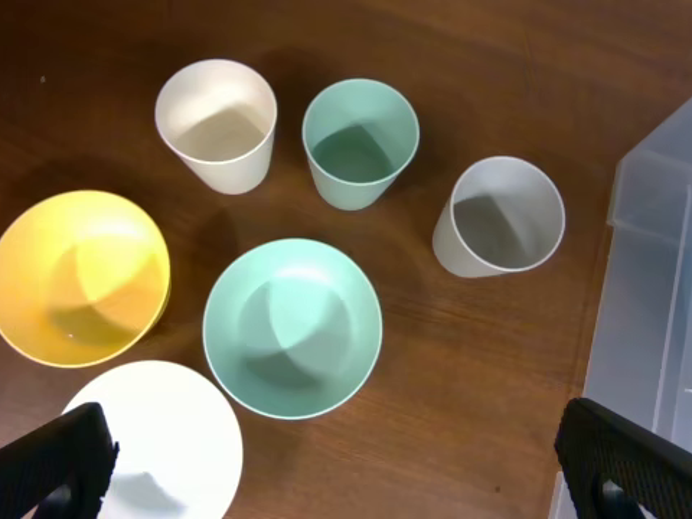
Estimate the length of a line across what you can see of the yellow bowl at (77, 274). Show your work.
True span ≈ 12.0 cm
Opposite edges: (39, 203), (115, 355)
Span in pixels = √((115 - 39)² + (355 - 203)²) = 170 px
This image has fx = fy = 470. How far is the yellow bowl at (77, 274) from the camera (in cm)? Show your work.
Depth = focal length · true span / span in pixels = 470 · 12.0 / 170 = 33.2 cm
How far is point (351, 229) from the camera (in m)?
0.382
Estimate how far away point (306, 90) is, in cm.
40.9
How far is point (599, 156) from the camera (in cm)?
41.2
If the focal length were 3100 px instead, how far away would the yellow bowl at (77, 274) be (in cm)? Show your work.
Depth = focal length · true span / span in pixels = 3100 · 12.0 / 170 = 218.8 cm
